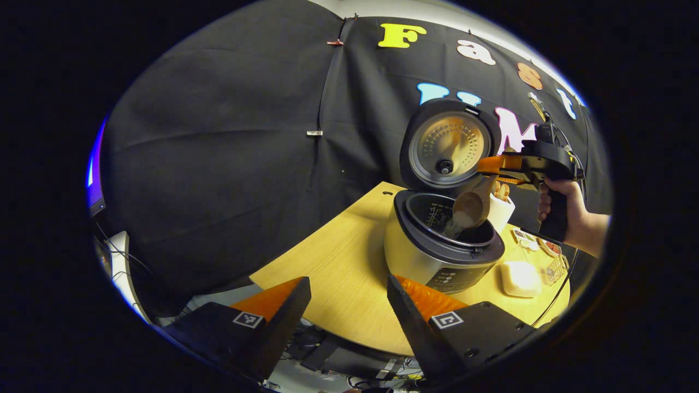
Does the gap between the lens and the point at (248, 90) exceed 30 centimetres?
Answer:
Yes
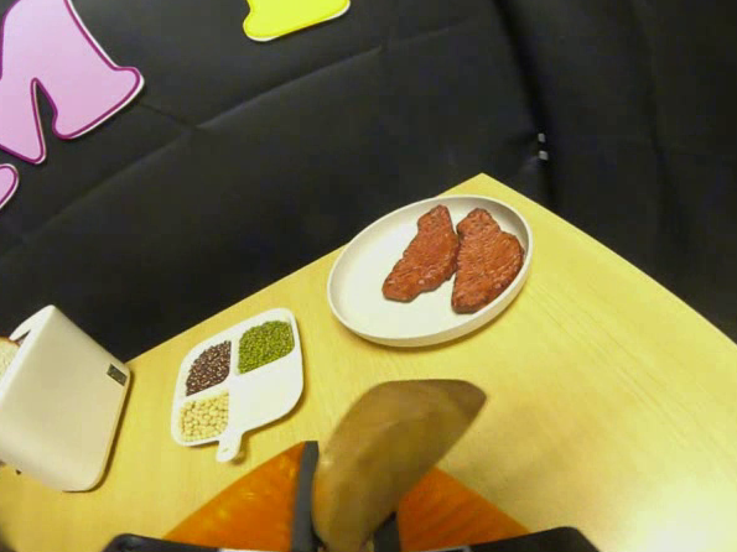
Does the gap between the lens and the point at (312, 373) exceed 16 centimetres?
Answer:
Yes
